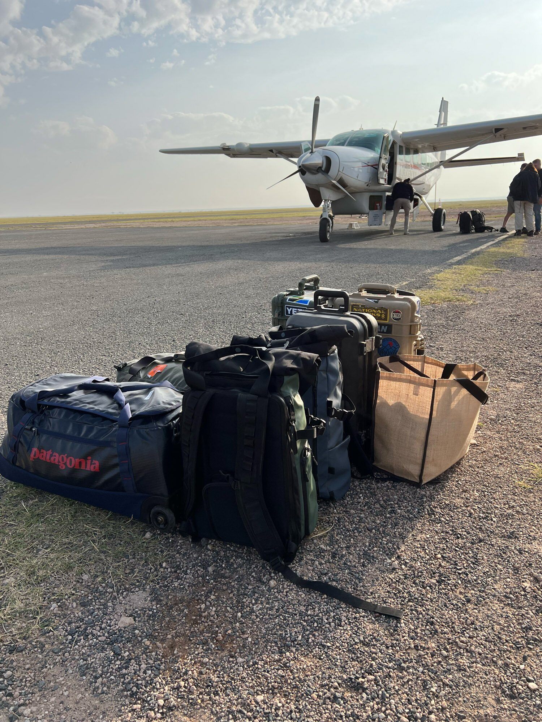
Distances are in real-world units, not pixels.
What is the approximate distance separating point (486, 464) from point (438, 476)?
34 cm

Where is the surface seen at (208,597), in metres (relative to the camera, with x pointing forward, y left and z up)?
(2.03, 0.26, -0.98)

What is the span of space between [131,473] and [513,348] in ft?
13.9

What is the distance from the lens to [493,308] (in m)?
6.91

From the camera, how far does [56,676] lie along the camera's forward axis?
5.50 feet

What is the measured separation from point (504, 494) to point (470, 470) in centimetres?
28

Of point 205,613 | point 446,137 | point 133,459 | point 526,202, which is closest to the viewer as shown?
point 205,613

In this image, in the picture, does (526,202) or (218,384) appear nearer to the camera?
(218,384)

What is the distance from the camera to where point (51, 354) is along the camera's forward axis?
5.36 metres

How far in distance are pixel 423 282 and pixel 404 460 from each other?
6783 millimetres

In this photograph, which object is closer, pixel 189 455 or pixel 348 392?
pixel 189 455

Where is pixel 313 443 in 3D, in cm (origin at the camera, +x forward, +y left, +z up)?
(251, -22, -42)

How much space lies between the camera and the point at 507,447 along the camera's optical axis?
3.15 metres

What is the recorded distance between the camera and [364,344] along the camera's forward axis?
2809 mm

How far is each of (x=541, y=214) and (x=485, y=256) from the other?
630 centimetres

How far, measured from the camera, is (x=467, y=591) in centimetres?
201

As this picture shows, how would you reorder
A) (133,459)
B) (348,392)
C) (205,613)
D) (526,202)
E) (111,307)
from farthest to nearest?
(526,202)
(111,307)
(348,392)
(133,459)
(205,613)

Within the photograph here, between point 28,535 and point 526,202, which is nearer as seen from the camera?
point 28,535

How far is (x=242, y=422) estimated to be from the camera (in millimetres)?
2121

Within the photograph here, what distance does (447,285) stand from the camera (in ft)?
28.0

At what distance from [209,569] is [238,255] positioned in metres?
13.0

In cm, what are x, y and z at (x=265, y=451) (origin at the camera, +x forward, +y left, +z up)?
(216, 3, -40)

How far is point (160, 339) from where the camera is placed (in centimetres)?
579
